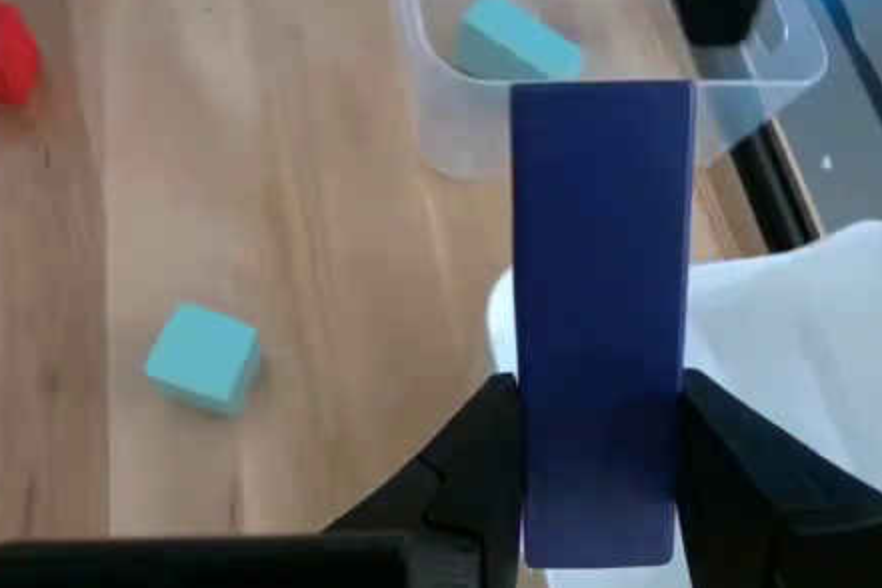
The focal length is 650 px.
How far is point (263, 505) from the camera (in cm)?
24.3
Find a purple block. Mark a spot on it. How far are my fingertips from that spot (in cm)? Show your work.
Where the fingertips would meet: pixel (591, 401), depth ≈ 10.9 cm
Purple block: pixel (601, 319), depth ≈ 9.5 cm
Ahead = object depth − fingertip depth = 9.5 − 10.9 = -1.4 cm
Right of the fingertips ≈ 0.0 cm
Down from the fingertips ≈ -1.4 cm
Total distance = √(ahead² + right² + down²) = √((-1.4)² + 0.0² + (-1.4)²) = 2.0 cm
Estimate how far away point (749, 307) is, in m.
0.337
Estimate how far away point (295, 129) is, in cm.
30.8
